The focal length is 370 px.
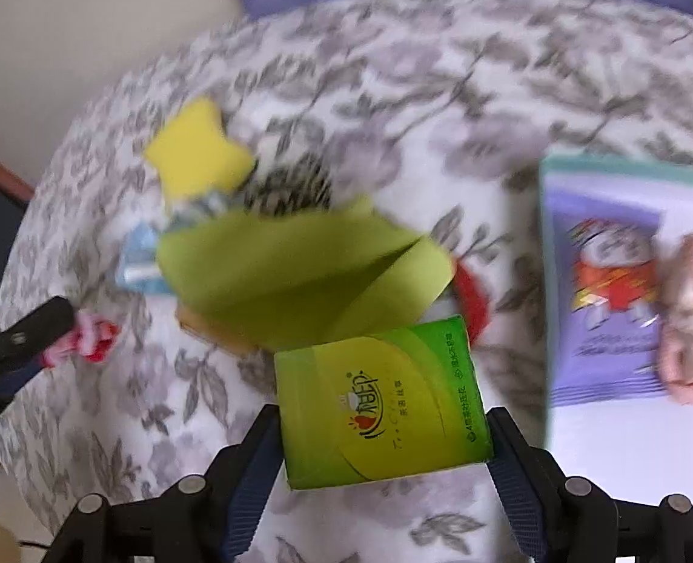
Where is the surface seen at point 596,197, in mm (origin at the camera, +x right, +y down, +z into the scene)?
(119, -43, 147)

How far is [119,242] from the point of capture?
31.8 cm

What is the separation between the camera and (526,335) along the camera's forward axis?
167mm

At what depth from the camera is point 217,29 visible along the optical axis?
0.44 m

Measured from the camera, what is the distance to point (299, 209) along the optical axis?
0.608 feet

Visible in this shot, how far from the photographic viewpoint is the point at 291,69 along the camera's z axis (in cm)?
31.5

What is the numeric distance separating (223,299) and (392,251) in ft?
0.28

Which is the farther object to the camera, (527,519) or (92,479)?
(92,479)

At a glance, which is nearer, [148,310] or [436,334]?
[436,334]

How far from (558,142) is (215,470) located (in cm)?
24.2

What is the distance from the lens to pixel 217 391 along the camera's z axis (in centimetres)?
21.9

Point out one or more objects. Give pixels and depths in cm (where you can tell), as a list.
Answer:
- yellow sponge (198, 153): 25.6 cm
- blue face mask (135, 262): 16.2 cm
- purple wipes pack (604, 305): 13.4 cm
- red tape ring (471, 296)
- green cloth (301, 274): 17.2 cm
- toy (92, 339): 15.3 cm

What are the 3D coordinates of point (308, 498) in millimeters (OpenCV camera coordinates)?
(-23, 116, 176)

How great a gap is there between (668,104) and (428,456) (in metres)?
0.29

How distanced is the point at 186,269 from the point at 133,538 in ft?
0.39

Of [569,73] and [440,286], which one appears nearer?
[440,286]

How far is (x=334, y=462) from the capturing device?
0.10 meters

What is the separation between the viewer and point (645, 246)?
125 millimetres
